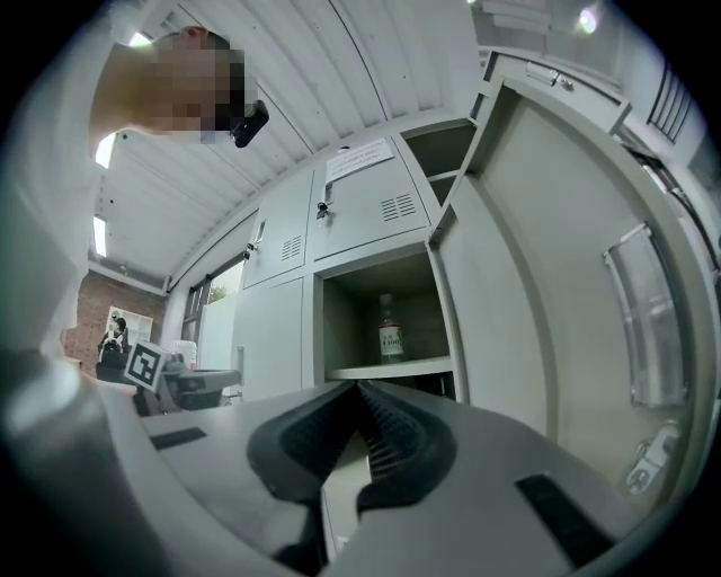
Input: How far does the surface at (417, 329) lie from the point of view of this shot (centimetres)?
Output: Approx. 62.8 centimetres
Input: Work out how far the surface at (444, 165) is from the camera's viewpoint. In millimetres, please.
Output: Approx. 503 millimetres
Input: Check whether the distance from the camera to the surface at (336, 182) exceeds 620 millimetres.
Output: Nope
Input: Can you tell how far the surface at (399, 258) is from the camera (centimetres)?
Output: Approx. 32.7 centimetres
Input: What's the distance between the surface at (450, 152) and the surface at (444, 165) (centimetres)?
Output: Approx. 5.1 centimetres
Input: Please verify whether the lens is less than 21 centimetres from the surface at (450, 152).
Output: Nope
